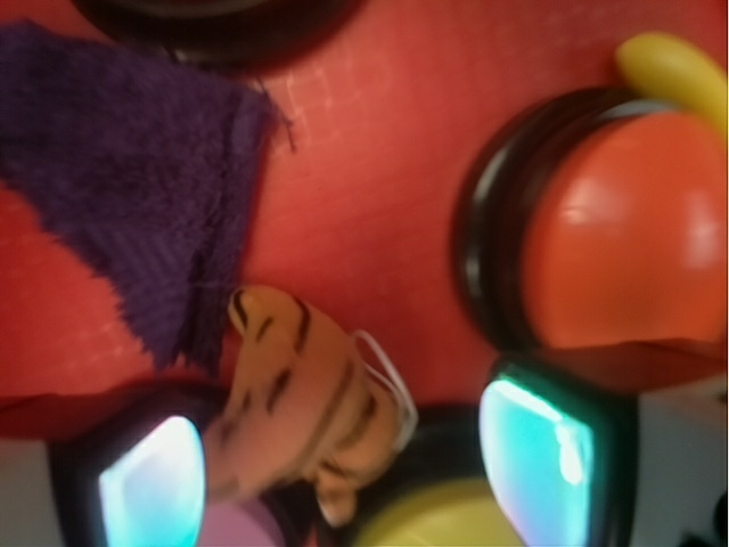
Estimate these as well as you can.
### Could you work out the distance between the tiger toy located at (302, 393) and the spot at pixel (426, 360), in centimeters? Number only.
5.3

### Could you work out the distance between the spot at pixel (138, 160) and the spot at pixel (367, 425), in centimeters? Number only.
8.6

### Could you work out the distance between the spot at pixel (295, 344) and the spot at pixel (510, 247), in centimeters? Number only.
5.5

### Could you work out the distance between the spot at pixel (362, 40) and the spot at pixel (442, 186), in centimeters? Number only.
4.4

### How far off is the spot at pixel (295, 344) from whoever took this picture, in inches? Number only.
3.3

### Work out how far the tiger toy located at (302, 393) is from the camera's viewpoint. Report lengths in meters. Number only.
0.078

